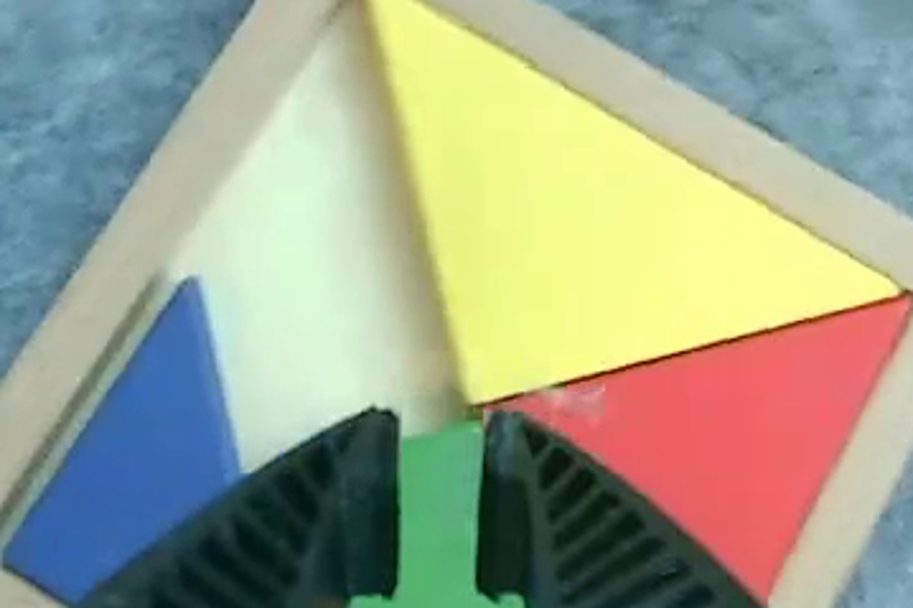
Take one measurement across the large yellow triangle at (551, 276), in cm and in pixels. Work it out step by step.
Actual size ≈ 5.0 cm
Edges: (478, 401), (636, 131)
Apparent size = √((636 - 478)² + (401 - 131)²) = 313 px
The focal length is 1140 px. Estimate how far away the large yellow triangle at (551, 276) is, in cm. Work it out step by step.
Depth = focal length × actual size / apparent size = 1140 × 5.0 / 313 = 18.2 cm
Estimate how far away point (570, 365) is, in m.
0.175
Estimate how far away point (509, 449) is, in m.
0.120
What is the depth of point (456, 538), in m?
0.169
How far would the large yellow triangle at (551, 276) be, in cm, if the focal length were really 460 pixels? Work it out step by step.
Depth = focal length × actual size / apparent size = 460 × 5.0 / 313 = 7.3 cm
